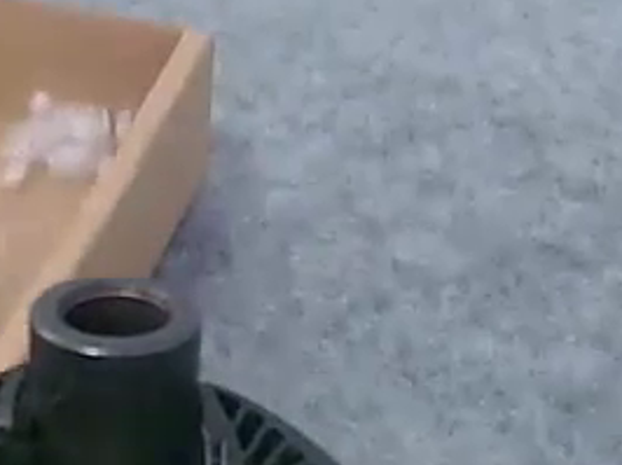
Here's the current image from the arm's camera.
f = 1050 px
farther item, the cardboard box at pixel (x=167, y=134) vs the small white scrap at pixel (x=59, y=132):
small white scrap
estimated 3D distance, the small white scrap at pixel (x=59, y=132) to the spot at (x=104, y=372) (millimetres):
156
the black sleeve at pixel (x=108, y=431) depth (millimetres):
106
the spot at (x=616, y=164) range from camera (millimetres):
290
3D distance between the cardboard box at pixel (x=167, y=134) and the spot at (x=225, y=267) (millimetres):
40
